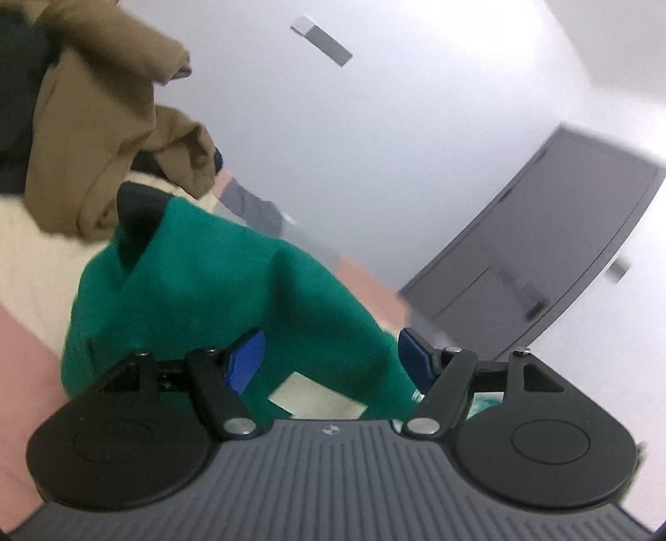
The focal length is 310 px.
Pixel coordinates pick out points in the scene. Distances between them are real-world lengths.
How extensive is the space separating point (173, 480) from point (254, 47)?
1.67m

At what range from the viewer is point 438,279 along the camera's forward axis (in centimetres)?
179.4

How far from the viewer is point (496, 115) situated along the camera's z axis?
1.48m

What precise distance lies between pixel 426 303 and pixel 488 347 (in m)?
0.53

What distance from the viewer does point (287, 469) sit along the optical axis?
0.159 ft

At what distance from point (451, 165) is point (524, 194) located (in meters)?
0.47

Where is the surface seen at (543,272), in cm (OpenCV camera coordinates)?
(98.8, 5.8, 124.0)

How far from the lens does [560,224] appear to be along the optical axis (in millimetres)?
1265

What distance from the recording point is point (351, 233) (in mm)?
1787

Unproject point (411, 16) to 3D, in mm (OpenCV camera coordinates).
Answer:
(400, -1239, 1211)

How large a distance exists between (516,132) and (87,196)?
1976mm

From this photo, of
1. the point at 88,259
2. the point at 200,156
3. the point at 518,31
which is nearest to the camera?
the point at 88,259

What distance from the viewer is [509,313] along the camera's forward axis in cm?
128.3

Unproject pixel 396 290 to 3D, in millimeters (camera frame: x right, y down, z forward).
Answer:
(412, 197, 2002)

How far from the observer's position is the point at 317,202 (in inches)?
66.17

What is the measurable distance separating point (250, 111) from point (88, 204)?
1347mm

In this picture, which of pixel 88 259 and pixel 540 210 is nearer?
pixel 88 259

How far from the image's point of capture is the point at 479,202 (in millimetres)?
1745

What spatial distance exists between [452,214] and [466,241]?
181 millimetres

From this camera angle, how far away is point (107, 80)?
0.941 ft

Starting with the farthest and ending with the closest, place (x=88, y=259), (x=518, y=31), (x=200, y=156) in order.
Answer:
(x=518, y=31)
(x=200, y=156)
(x=88, y=259)

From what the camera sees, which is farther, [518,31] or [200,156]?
[518,31]

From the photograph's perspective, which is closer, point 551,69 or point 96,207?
point 96,207
